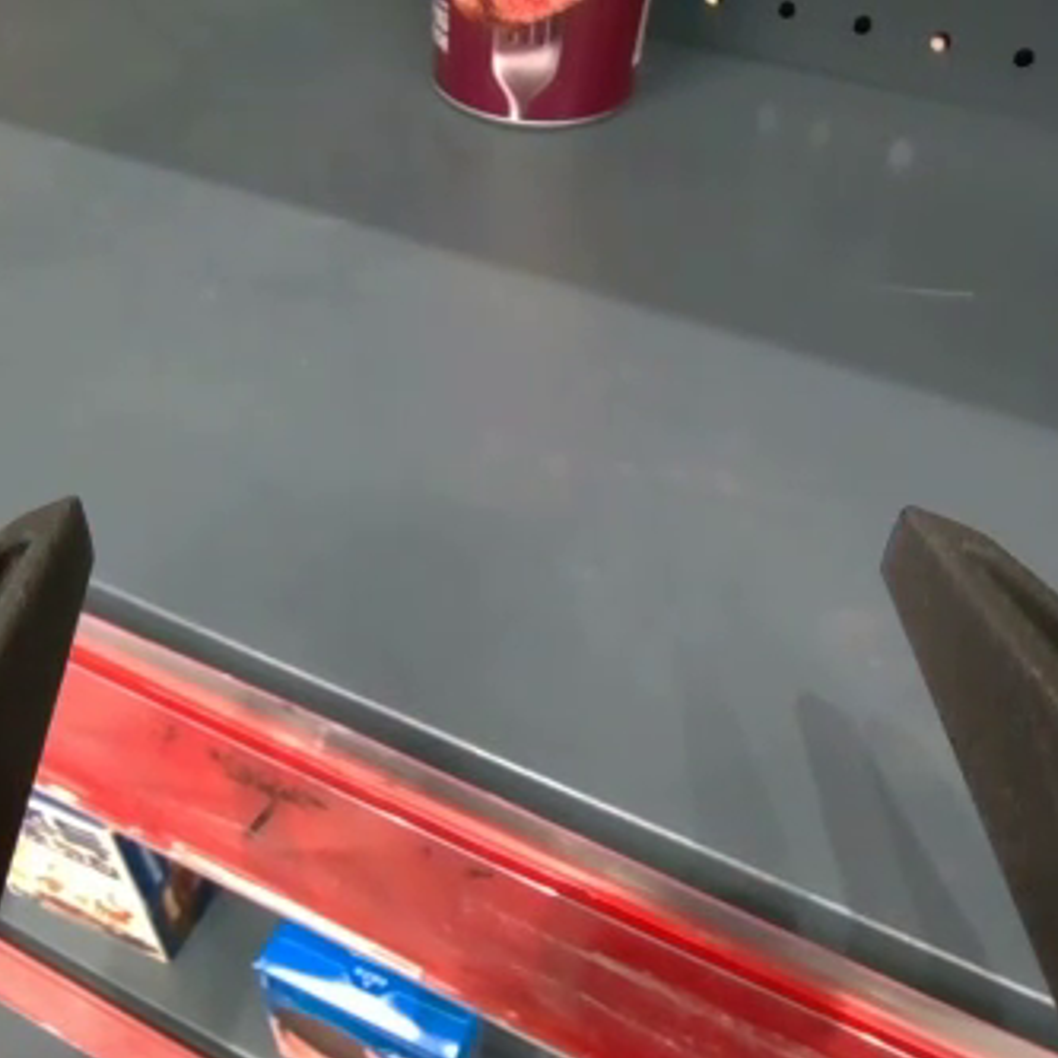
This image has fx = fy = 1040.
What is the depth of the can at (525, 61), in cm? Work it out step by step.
Real size ~ 10.7 cm
Edges: (436, 61), (637, 61)
Size in pixels = 637 - 436 = 201 px
Distance = focal length * real size / size in pixels = 1040 * 10.7 / 201 = 55.4 cm
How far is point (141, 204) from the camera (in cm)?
49.0
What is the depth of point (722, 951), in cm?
25.8
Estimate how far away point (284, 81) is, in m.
0.578
